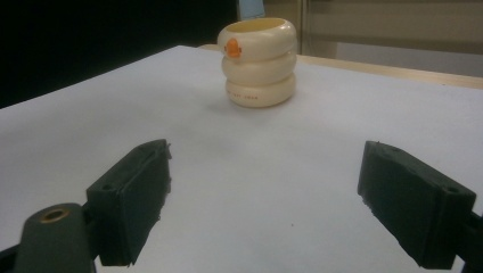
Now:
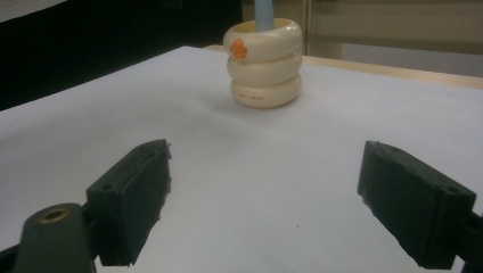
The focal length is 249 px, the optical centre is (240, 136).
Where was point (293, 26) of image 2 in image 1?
[287, 26]
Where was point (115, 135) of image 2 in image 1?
[109, 136]
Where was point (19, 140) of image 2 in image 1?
[12, 141]
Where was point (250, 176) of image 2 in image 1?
[244, 176]
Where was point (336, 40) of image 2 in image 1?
[331, 39]
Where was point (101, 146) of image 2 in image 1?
[96, 146]
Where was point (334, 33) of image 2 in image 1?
[329, 32]
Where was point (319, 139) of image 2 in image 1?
[313, 138]
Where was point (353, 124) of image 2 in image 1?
[347, 123]
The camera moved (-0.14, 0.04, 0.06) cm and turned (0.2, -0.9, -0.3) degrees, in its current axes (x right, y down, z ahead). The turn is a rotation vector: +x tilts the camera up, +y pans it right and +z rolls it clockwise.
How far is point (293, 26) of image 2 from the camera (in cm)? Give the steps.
In image 1: (287, 26)
Lens distortion: small
Without the rotation = (287, 26) rotated by (-0.2, 0.9, 0.3) degrees = (292, 27)
Disparity in x = 292 - 293 = -1 px, too small to triangulate
Estimated depth ≈ 30.0 cm
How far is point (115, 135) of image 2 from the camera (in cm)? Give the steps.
In image 1: (109, 136)
Lens distortion: small
Without the rotation = (109, 136) rotated by (-0.2, 0.9, 0.3) degrees = (114, 136)
Disparity in x = 114 - 115 = -1 px, too small to triangulate
Estimated depth ≈ 33.5 cm
